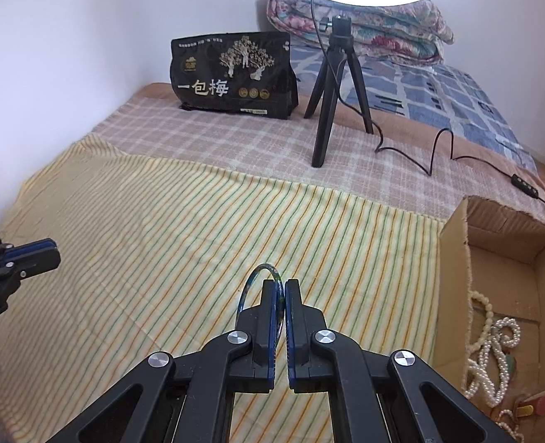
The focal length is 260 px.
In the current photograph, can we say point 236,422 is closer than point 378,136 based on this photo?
Yes

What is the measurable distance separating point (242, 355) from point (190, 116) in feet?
1.45

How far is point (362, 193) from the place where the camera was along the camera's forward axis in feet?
0.92

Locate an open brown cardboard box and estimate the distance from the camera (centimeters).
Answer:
(456,244), 17.6 centimeters

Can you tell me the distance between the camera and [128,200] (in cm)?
28.4

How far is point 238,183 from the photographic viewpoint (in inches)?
11.71

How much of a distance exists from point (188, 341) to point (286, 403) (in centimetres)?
9.0

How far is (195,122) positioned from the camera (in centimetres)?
40.3

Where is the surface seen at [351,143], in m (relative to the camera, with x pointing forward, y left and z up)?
(0.347, -0.114, 0.113)

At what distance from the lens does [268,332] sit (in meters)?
0.08

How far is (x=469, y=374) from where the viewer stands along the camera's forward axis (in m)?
0.13

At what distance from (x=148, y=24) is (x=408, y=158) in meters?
0.65

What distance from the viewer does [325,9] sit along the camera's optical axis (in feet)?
2.33

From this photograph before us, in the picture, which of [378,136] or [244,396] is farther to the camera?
[378,136]

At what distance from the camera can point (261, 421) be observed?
141 mm

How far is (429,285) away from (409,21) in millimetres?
940

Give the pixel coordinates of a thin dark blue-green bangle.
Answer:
(251, 279)

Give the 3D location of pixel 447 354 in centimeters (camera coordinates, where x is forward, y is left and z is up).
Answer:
(13.1, -12.3, -9.5)

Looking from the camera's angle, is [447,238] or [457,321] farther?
[447,238]
